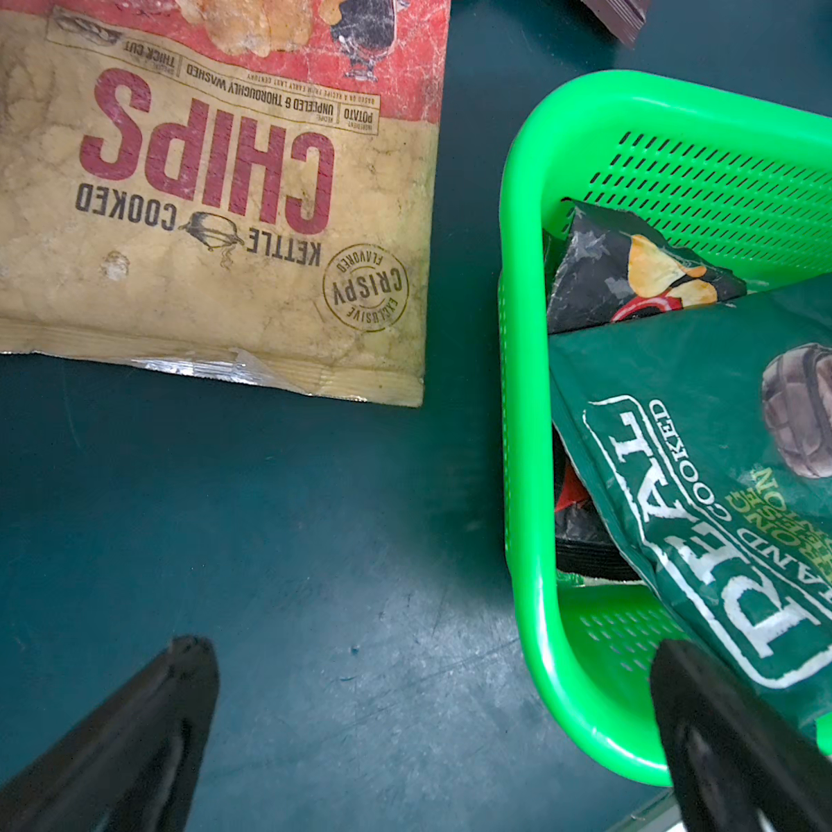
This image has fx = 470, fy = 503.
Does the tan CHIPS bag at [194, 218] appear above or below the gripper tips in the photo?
above
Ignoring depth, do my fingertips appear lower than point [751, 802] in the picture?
no
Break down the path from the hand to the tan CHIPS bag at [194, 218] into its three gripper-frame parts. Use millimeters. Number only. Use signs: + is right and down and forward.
[-113, -62, 170]
